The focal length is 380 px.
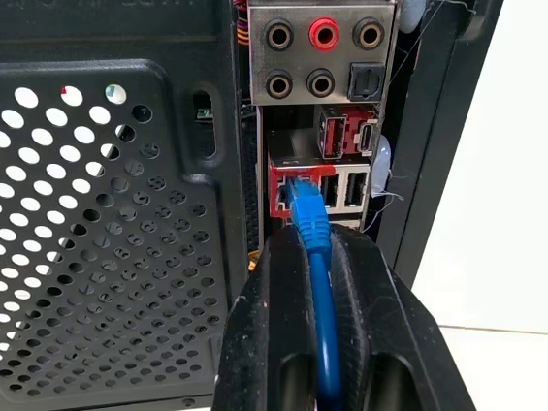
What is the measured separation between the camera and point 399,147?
12.9 cm

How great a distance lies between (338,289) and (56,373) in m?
0.160

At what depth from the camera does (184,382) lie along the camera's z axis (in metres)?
0.187

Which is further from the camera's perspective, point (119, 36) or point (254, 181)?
point (254, 181)

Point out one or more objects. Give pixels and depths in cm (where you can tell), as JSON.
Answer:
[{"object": "blue ethernet cable", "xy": [322, 309]}, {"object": "port", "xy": [287, 175], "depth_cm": 12.8}]

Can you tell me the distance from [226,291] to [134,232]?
45mm

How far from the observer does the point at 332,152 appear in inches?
5.11

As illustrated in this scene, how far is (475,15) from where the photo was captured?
108 millimetres

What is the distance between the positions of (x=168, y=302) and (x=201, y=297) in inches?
0.54

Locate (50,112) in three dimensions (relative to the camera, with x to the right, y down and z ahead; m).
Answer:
(-0.064, -0.026, 0.108)

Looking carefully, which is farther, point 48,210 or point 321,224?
point 48,210

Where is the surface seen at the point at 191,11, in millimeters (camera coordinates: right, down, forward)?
(-21, -50, 97)

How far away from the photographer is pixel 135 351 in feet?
0.557

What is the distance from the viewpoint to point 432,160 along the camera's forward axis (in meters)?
0.136

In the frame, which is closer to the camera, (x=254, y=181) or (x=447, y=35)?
(x=447, y=35)

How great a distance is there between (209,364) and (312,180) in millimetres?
108

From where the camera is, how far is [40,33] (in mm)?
95

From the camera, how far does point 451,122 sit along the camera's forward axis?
129mm
